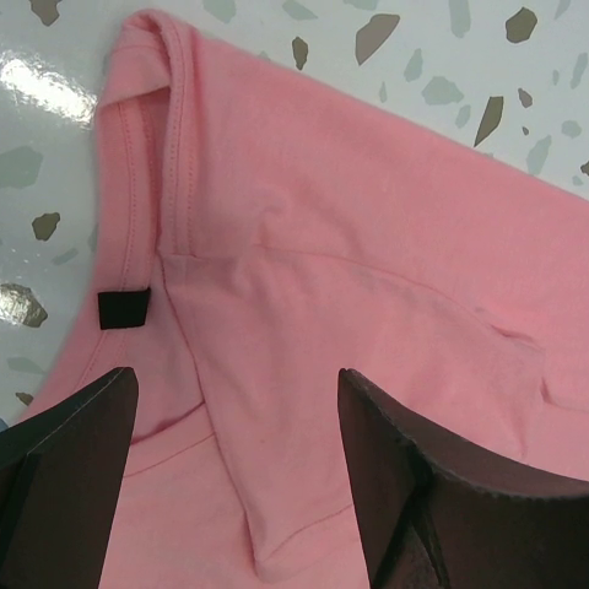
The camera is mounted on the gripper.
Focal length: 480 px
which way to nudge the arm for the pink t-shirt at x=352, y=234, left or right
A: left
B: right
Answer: B
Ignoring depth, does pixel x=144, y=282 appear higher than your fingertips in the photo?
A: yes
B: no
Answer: A
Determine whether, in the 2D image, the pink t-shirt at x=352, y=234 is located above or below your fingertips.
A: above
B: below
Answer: A
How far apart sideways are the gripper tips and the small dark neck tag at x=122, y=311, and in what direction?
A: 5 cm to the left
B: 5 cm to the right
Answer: A
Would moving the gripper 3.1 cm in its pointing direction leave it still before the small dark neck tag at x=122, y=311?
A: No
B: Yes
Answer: B
